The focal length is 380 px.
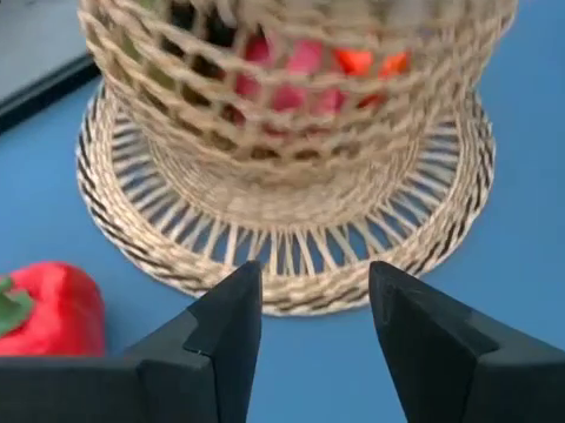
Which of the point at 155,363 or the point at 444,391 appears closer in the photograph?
the point at 155,363

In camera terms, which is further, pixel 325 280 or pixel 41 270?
pixel 325 280

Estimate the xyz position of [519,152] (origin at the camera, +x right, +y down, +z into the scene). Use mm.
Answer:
(221, -55, 356)

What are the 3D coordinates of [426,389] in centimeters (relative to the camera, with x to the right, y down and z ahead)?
(2.7, 3.4, 7.2)

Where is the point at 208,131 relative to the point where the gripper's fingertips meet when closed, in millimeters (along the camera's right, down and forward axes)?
(-52, -67, 114)

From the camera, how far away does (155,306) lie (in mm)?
279

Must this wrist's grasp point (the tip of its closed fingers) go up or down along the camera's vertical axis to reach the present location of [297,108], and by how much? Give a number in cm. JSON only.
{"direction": "up", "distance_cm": 7.4}

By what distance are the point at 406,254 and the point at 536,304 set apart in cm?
9.9

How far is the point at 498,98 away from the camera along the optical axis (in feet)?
1.29

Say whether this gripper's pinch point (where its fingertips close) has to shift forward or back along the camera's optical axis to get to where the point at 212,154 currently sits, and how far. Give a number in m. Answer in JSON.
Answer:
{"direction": "forward", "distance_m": 0.133}

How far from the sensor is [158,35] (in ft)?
0.66

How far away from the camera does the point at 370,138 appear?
9.08 inches

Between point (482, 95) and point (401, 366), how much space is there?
0.39m

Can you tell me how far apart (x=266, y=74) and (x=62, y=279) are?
0.16m

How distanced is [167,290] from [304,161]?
0.470ft

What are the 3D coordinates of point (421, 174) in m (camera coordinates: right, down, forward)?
(0.123, -0.033, 0.338)

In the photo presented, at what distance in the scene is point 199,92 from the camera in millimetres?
208

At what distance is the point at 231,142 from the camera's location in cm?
23.2

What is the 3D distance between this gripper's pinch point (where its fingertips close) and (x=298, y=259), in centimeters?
18.7

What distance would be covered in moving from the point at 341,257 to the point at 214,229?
0.10 m

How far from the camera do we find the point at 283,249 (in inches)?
11.81

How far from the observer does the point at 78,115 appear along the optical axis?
378mm

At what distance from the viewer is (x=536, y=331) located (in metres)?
0.27

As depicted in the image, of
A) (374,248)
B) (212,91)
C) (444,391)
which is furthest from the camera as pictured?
(374,248)

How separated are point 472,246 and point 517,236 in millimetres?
40

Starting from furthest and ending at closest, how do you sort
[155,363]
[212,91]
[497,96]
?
[497,96] → [212,91] → [155,363]
